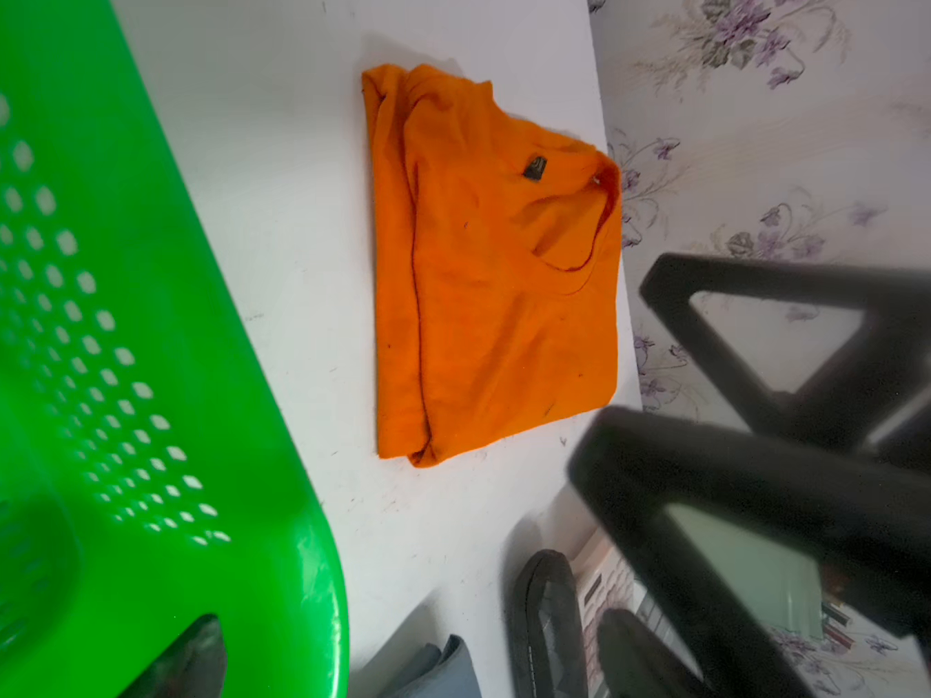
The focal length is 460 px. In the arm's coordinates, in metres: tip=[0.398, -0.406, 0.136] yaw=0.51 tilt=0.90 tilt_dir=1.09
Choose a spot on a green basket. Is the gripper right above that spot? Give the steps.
Green basket: at (38, 486)
Where the gripper would land: (354, 598)
Offset right in the image: about -0.045 m
Offset up in the image: about 0.016 m
Image right, in the arm's axes = (cos(yaw), sin(yaw)) = (cos(0.51), sin(0.51)) = (0.873, 0.488)
Image up, in the arm's axes = (-sin(yaw), cos(yaw)) = (-0.488, 0.873)
Move = offset right * image right + offset up * image up = -0.045 * (0.873, 0.488) + 0.016 * (-0.488, 0.873) = (-0.047, -0.008) m
Target = tip + move = (0.398, -0.406) + (-0.047, -0.008) = (0.351, -0.414) m
Distance to move = sqrt((-0.047)^2 + (-0.008)^2) = 0.048 m
Lined up (within 0.02 m)? 0.048 >= 0.02, so no
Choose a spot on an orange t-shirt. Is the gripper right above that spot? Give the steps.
Orange t-shirt: at (497, 196)
Where the gripper would land: (354, 598)
Offset right in the image: about 0.183 m
Offset up in the image: about 0.150 m
Image right, in the arm's axes = (cos(yaw), sin(yaw)) = (cos(0.51), sin(0.51)) = (0.873, 0.488)
Image up, in the arm's axes = (-sin(yaw), cos(yaw)) = (-0.488, 0.873)
Move = offset right * image right + offset up * image up = 0.183 * (0.873, 0.488) + 0.150 * (-0.488, 0.873) = (0.087, 0.220) m
Target = tip + move = (0.398, -0.406) + (0.087, 0.220) = (0.485, -0.186) m
Distance to move = sqrt(0.087^2 + 0.220^2) = 0.237 m
Lined up (within 0.02 m)? 0.237 >= 0.02, so no
